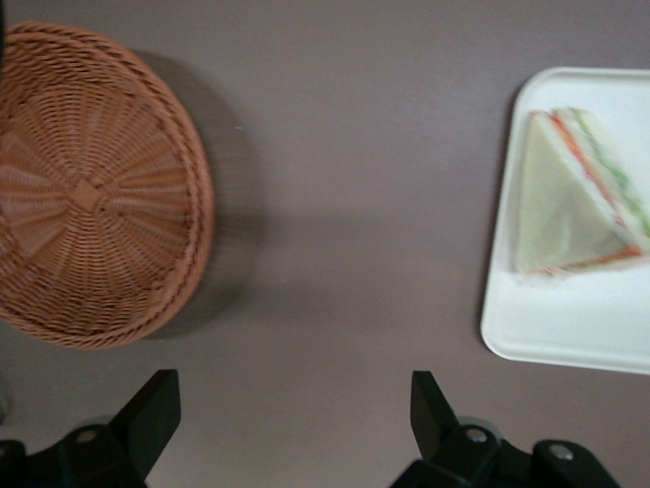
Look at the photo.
Q1. wrist view, how much up or down to line the jaws with the basket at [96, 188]?
A) down by 7 cm
B) up by 7 cm
A1. B

Q2. Which is closer to the manipulator's fingertips, the tray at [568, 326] or the sandwich?
A) the tray
B) the sandwich
A2. B

Q3. Tell me the sideways distance I'd have to cover to line up with the basket.
A) right by 22 cm
B) left by 22 cm
A3. B

Q4. How far ahead of the fingertips, along the gripper's axis, is the basket?
A) 12 cm
B) 25 cm
A4. B

